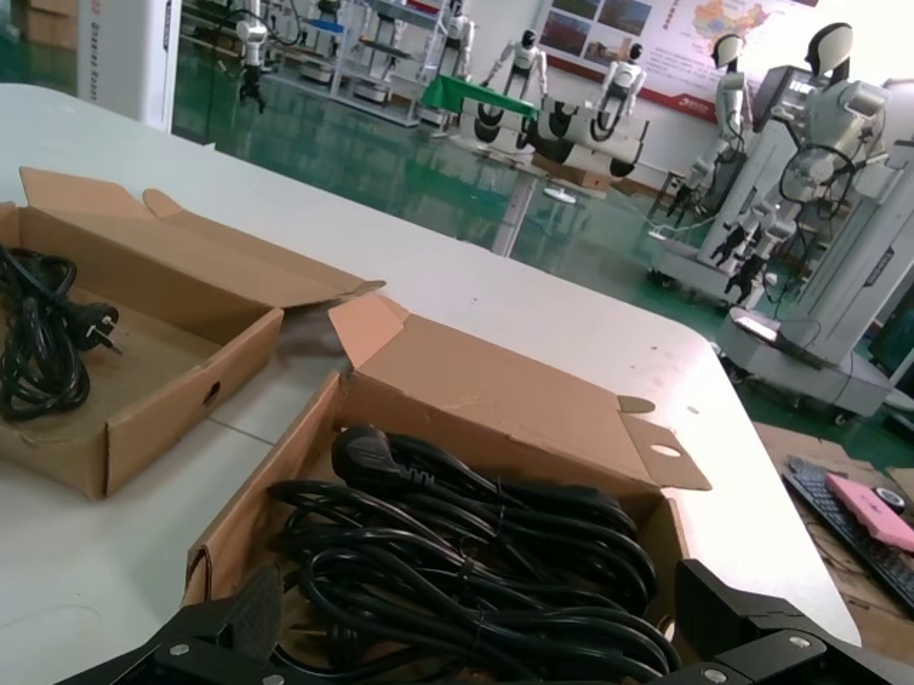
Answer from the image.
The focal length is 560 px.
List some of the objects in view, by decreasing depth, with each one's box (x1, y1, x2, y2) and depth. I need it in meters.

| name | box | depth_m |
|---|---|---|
| metal shelf rack | [184, 0, 450, 127] | 4.515 |
| small humanoid robot | [437, 0, 476, 80] | 4.231 |
| wall poster | [538, 0, 821, 121] | 4.216 |
| small humanoid robot | [481, 30, 547, 100] | 4.026 |
| green cloth | [423, 76, 540, 120] | 3.935 |
| small humanoid robot | [597, 43, 647, 136] | 3.922 |
| small humanoid robot | [667, 34, 751, 215] | 2.363 |
| small humanoid robot | [715, 23, 890, 304] | 1.732 |
| pink box | [827, 474, 914, 552] | 1.034 |
| black keyboard | [783, 458, 914, 616] | 0.966 |
| open cardboard box | [0, 168, 378, 499] | 0.439 |
| open cardboard box | [184, 294, 710, 621] | 0.418 |
| black power cable | [0, 245, 120, 420] | 0.340 |
| black power cable | [270, 427, 680, 684] | 0.280 |

